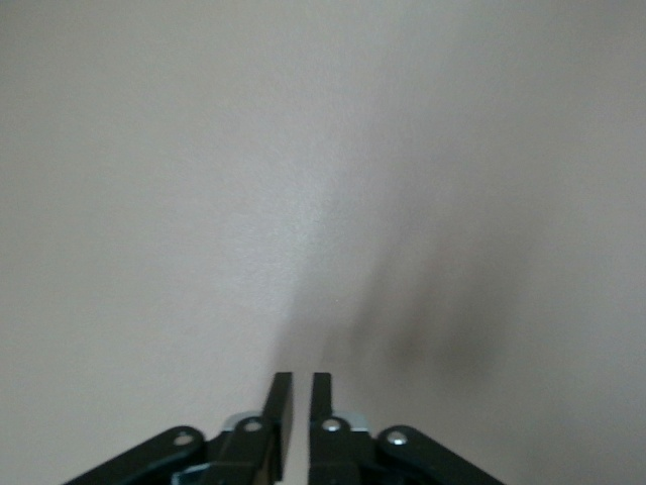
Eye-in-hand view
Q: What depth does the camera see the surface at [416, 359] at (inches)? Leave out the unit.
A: 8.7
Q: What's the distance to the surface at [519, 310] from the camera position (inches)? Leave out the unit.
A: 8.6
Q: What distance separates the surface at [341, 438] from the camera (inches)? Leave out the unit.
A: 4.4
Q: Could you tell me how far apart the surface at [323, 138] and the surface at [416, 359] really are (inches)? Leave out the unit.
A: 5.4
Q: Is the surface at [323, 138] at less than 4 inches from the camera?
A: No
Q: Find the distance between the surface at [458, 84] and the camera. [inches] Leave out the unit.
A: 8.9
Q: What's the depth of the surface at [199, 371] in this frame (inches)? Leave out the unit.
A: 8.9
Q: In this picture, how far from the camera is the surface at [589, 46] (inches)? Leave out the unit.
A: 8.8
